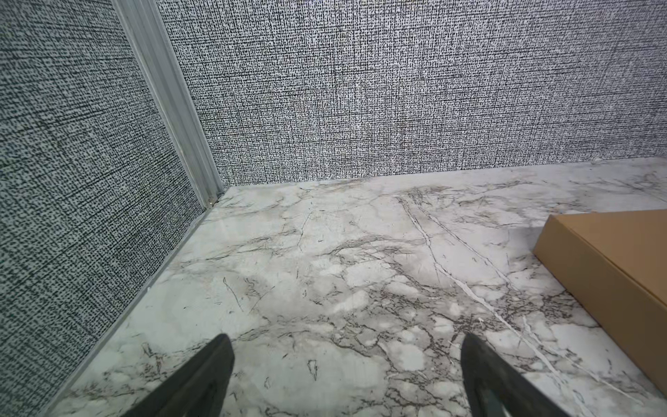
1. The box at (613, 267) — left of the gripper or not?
no
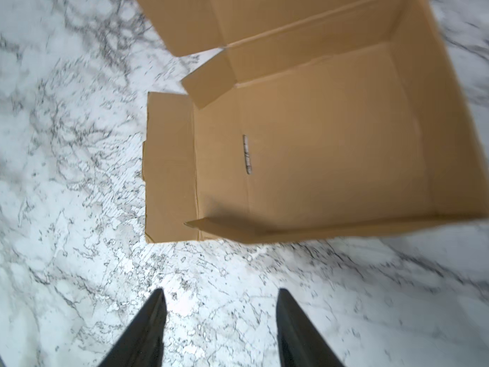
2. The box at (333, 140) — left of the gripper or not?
no
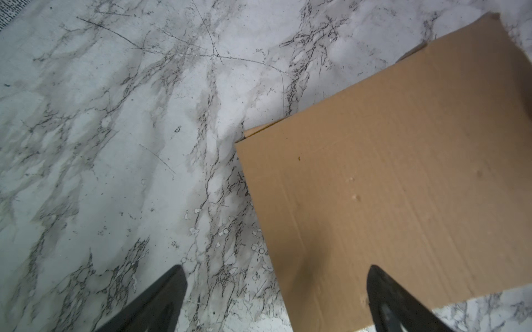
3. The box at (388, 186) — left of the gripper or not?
no
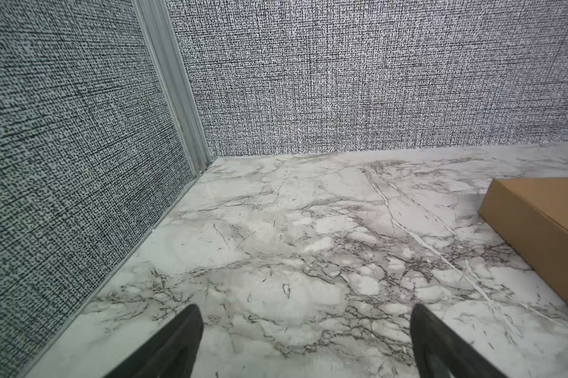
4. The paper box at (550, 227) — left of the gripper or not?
no
